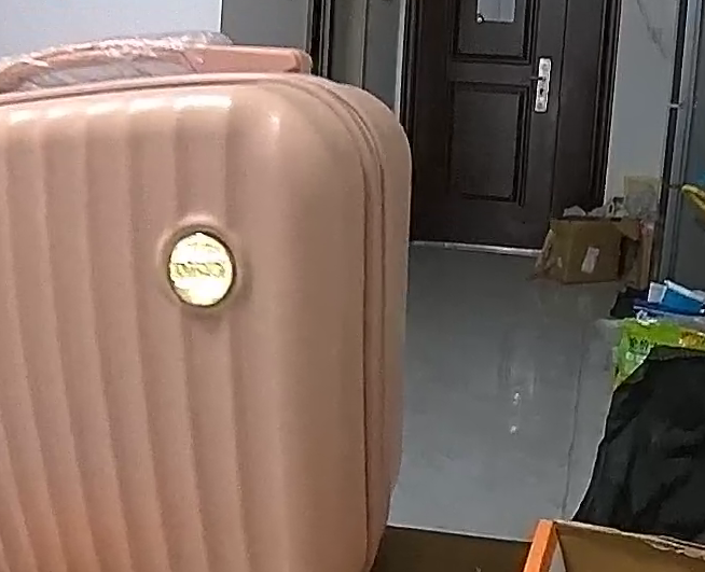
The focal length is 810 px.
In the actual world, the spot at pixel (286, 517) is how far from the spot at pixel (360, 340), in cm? 7.3
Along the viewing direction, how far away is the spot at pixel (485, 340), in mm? 3232
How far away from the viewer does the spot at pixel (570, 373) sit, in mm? 2899
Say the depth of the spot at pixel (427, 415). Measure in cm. 256.2
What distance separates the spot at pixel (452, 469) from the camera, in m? 2.208
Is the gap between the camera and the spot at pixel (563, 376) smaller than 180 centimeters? No.
